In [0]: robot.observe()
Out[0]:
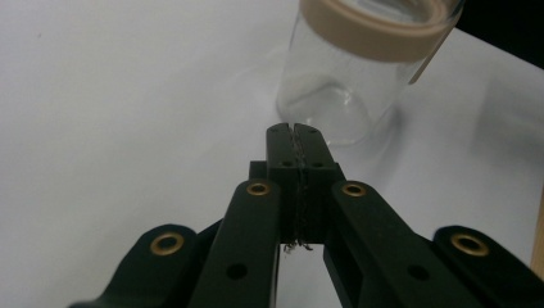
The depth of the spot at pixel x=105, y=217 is 0.145 m.
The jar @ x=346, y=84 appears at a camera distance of 0.153 m.
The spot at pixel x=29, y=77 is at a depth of 0.192 m.
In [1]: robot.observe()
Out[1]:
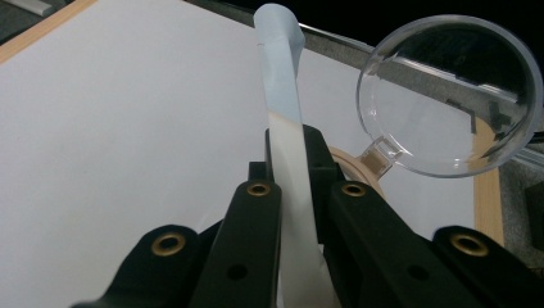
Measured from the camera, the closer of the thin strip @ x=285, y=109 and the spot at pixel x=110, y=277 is the thin strip @ x=285, y=109.
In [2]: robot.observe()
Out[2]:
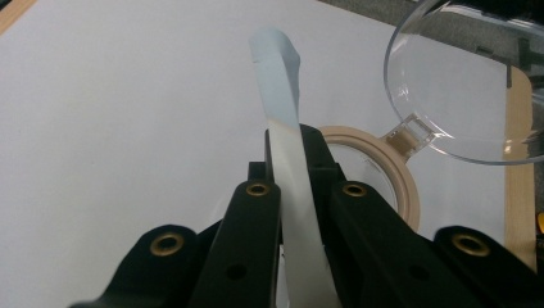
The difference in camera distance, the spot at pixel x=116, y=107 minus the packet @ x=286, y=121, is 0.153 m.
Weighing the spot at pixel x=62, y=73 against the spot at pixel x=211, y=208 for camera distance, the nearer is the spot at pixel x=211, y=208.
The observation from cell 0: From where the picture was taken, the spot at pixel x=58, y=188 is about 0.151 m away.
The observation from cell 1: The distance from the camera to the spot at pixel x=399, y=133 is 0.161 m.
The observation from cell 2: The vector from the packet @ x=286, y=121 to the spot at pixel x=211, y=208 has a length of 0.147 m.
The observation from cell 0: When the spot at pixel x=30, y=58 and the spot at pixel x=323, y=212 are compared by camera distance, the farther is the spot at pixel x=30, y=58.
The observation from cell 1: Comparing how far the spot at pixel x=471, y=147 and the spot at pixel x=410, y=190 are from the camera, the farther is the spot at pixel x=410, y=190.
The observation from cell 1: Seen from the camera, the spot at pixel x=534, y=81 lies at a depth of 0.110 m.
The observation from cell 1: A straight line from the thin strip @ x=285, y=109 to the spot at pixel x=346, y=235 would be 0.049 m long.
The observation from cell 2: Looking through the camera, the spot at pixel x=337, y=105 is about 0.274 m away.
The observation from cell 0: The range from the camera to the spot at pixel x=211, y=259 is 0.052 m.
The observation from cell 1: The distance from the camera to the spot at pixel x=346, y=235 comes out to 0.067 m.
